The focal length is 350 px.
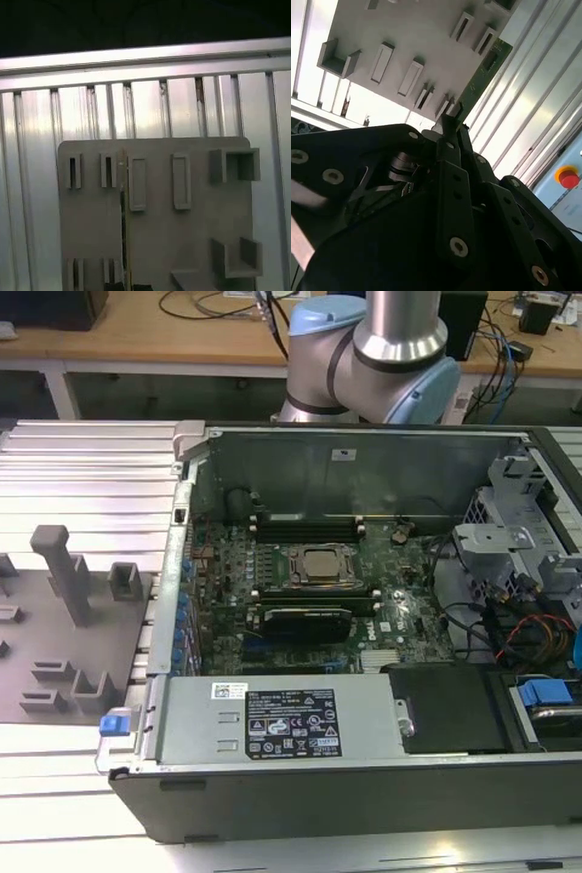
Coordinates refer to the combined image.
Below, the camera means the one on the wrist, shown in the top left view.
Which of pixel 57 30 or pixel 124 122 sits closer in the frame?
pixel 124 122

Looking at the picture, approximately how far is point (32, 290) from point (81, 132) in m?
0.178

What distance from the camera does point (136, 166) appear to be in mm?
367

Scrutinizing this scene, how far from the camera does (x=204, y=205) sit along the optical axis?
1.255 ft

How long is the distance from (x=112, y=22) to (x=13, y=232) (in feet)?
3.251

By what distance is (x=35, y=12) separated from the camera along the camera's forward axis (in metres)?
1.173

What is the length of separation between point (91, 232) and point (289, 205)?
0.221 m

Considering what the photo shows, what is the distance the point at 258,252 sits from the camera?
0.350 meters

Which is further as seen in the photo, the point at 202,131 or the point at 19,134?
the point at 202,131

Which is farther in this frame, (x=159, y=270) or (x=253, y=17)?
(x=253, y=17)

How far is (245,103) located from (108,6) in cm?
94.2

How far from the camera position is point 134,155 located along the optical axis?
36.7 cm

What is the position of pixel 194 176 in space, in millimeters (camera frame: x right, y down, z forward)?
(52, 33, 383)

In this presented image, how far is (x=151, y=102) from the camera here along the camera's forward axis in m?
0.389

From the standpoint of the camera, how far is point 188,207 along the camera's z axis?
368 millimetres

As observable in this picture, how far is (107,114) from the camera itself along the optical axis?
1.254ft

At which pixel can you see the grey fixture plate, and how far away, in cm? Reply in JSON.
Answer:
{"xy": [159, 239], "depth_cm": 37.3}

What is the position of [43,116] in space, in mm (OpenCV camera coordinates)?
(-110, -31, 372)
